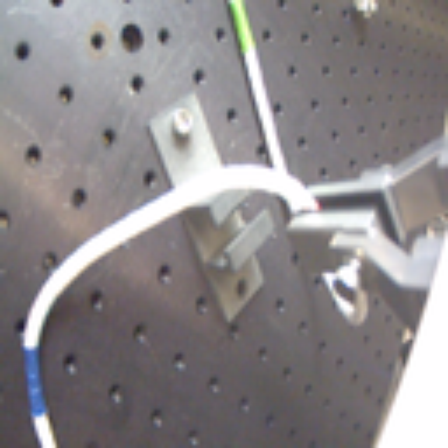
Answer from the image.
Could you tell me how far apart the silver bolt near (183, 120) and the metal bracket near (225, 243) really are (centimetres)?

about 5.0 centimeters

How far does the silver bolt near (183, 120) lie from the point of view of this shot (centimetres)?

about 17.2 centimeters

